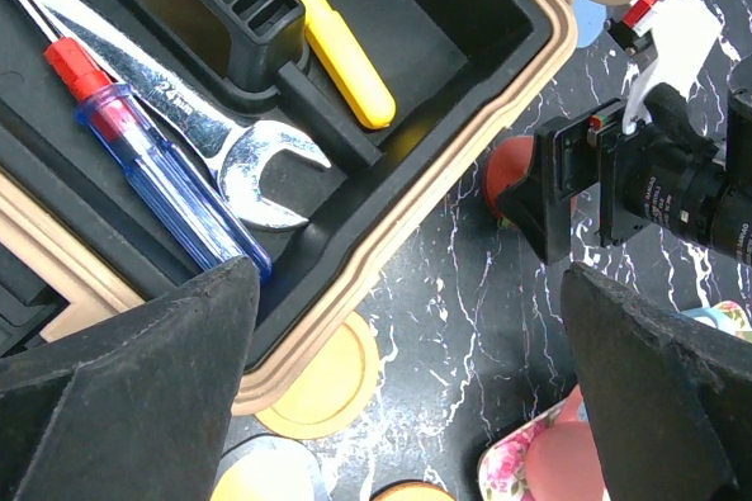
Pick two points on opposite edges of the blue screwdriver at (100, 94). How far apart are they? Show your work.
Physical size ~ 1.9 cm
Edge pixels: (76, 115), (115, 82)
Size in pixels = sqrt((115 - 76)**2 + (115 - 82)**2) = 51 px
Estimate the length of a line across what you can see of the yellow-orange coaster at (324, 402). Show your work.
Physical size ~ 8.1 cm
Edge pixels: (286, 437), (376, 342)
Size in pixels = sqrt((376 - 286)**2 + (437 - 342)**2) = 131 px
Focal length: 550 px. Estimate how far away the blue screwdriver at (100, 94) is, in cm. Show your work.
Depth = focal length * physical size / size in pixels = 550 * 1.9 / 51 = 20.5 cm
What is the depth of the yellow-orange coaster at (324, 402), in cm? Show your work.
Depth = focal length * physical size / size in pixels = 550 * 8.1 / 131 = 34.0 cm
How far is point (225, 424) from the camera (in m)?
0.124
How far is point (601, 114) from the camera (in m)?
0.318
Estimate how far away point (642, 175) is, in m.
0.321
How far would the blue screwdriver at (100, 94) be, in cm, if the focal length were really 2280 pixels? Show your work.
Depth = focal length * physical size / size in pixels = 2280 * 1.9 / 51 = 84.9 cm
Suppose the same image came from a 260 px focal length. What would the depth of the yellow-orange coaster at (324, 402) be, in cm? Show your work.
Depth = focal length * physical size / size in pixels = 260 * 8.1 / 131 = 16.1 cm
